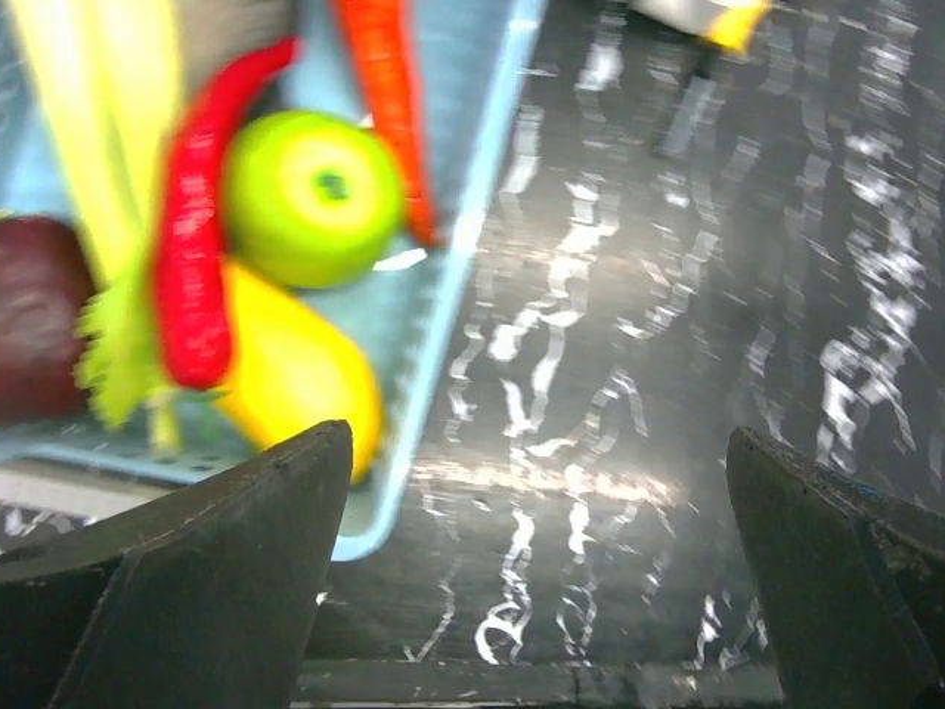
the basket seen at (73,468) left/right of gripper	Left.
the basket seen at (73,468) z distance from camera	24.1 cm.
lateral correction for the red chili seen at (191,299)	Left.
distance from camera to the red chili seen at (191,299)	24.3 cm.
